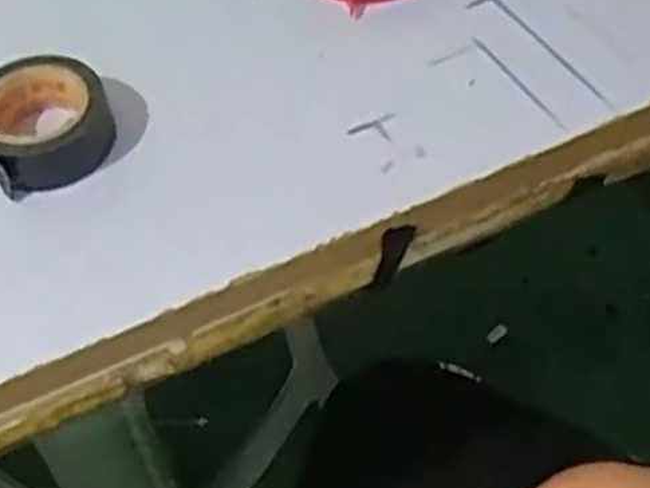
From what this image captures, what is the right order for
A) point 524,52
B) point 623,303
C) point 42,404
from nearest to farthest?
point 42,404 → point 524,52 → point 623,303

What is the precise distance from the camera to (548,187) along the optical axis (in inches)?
13.10

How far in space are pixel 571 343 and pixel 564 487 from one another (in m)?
0.955

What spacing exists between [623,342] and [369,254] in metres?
0.922

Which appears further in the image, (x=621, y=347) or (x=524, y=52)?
(x=621, y=347)

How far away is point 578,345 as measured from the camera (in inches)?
45.88

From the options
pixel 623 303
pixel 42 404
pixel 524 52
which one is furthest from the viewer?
pixel 623 303

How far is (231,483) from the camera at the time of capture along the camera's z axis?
0.905 metres

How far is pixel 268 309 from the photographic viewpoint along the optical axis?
30.4 centimetres

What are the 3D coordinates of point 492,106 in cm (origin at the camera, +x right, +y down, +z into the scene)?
(10.1, -8.3, 57.5)

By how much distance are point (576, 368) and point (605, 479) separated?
97.8 cm

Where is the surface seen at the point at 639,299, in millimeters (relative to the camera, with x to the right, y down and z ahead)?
(370, 66, 1107)

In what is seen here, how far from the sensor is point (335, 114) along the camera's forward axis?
572 millimetres

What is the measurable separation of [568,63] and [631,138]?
9.06 inches

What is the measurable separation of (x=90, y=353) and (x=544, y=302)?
92.6 cm

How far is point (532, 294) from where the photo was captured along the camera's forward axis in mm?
1142

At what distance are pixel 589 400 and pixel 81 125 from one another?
102.3 cm

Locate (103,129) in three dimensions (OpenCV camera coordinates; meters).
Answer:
(-0.077, -0.040, 0.327)

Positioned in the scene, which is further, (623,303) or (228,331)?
(623,303)

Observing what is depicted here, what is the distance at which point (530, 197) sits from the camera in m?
0.328

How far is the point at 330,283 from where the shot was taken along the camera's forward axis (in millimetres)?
311

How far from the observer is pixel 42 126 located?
34.2 cm
